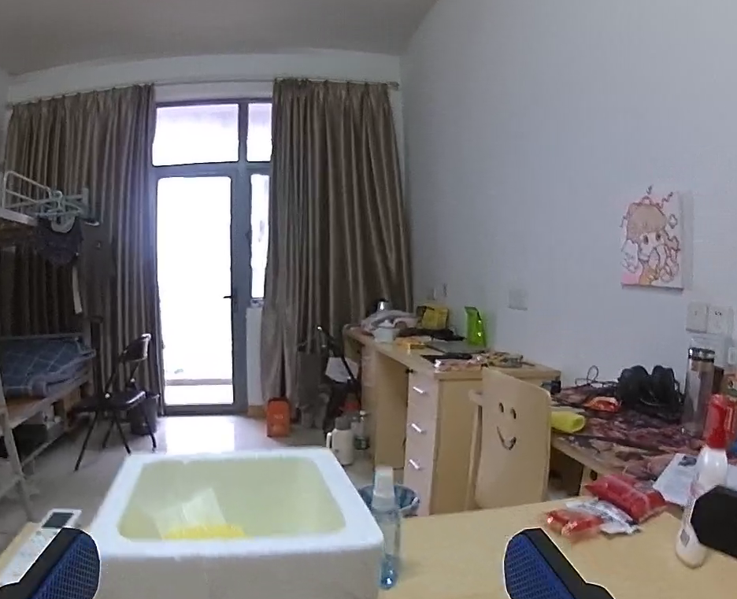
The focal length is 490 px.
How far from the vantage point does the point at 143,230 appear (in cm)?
341.4

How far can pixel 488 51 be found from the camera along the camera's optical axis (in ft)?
7.858

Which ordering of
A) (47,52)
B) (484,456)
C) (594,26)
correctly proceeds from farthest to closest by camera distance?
(47,52)
(594,26)
(484,456)

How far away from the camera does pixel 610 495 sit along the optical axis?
0.620m

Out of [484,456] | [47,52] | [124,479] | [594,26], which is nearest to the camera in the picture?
[124,479]

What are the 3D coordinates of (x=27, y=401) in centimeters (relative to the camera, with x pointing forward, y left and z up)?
(221.0, 192.1, -50.9)

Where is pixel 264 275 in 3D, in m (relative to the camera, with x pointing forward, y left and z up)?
(3.665, 0.783, 0.189)

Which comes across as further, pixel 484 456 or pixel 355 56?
pixel 355 56

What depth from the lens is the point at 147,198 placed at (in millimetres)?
3430

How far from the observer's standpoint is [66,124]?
3212 millimetres

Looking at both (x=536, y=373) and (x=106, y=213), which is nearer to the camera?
(x=536, y=373)

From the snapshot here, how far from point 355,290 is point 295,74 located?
6.169 ft

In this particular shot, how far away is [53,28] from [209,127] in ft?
5.135

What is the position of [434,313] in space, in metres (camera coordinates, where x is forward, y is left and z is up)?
(3.017, -0.410, -0.082)

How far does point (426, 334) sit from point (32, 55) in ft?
12.413

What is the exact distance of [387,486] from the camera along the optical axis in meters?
0.443

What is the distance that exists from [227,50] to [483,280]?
9.332 feet

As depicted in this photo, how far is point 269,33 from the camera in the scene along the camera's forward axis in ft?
11.202

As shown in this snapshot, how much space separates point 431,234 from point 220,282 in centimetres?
166.7

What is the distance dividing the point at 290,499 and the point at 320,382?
301.3 cm

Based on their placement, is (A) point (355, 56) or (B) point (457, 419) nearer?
(B) point (457, 419)

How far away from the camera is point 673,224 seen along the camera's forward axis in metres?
1.285

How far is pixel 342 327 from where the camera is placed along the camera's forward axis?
3730 millimetres
